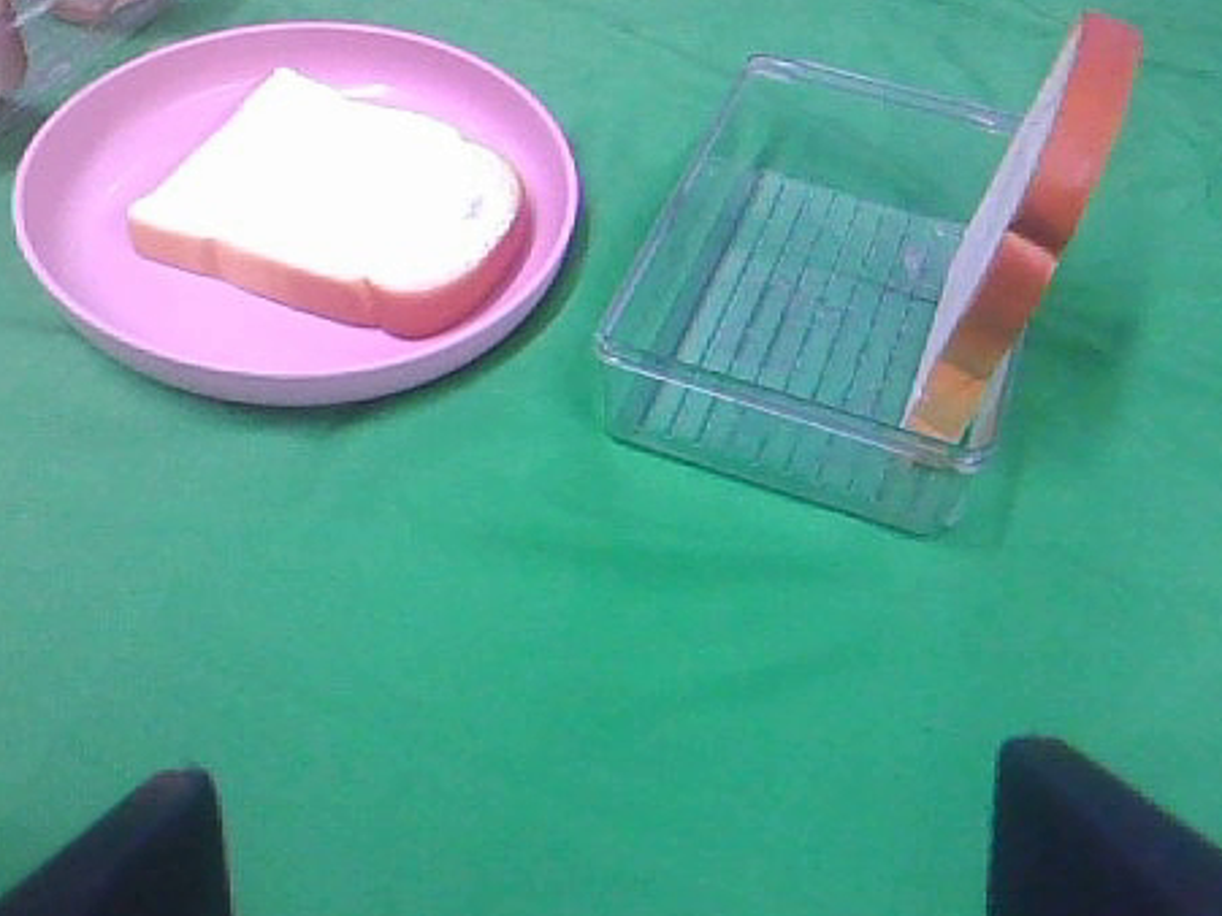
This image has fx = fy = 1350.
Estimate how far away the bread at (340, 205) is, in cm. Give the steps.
Physical size ≈ 13.1 cm
Edge pixels: (190, 154), (513, 264)
Apparent size = √((513 - 190)² + (264 - 154)²) = 341 px
Distance from the camera = focal length × physical size / apparent size = 1350 × 13.1 / 341 = 51.9 cm
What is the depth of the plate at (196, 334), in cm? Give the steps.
Physical size ≈ 20.2 cm
Edge pixels: (14, 214), (575, 214)
Apparent size = 575 - 14 = 561 px
Distance from the camera = focal length × physical size / apparent size = 1350 × 20.2 / 561 = 48.6 cm
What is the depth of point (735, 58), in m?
0.633
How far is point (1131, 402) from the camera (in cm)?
49.9
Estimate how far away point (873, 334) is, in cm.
51.1
